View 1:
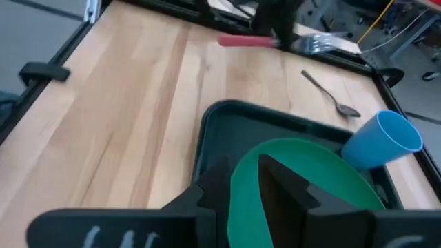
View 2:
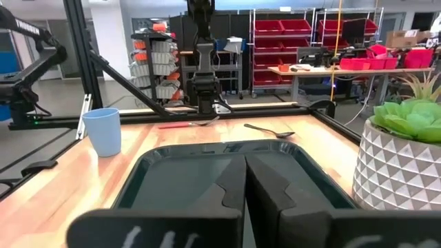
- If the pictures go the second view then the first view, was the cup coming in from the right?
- no
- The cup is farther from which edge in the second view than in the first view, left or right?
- right
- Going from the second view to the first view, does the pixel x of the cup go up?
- yes
